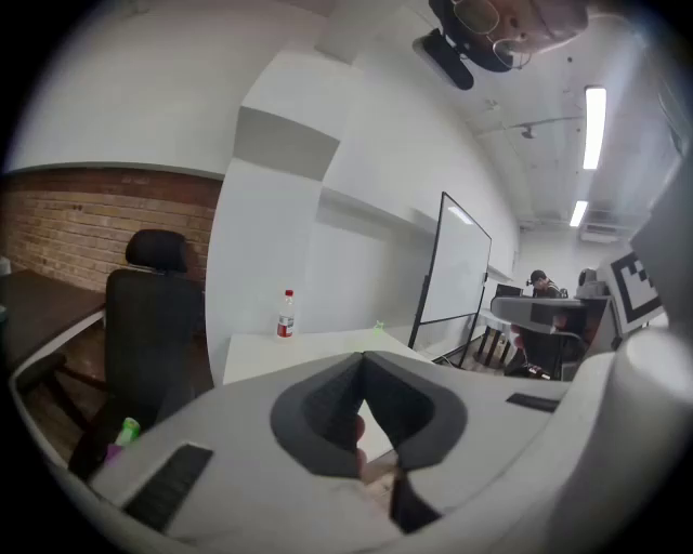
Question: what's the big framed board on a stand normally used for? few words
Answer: writing and drawing with markers

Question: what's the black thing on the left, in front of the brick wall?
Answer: It's a black office chair with a headrest.

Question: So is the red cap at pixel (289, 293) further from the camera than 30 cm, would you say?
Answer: yes

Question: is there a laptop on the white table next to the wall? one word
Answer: No

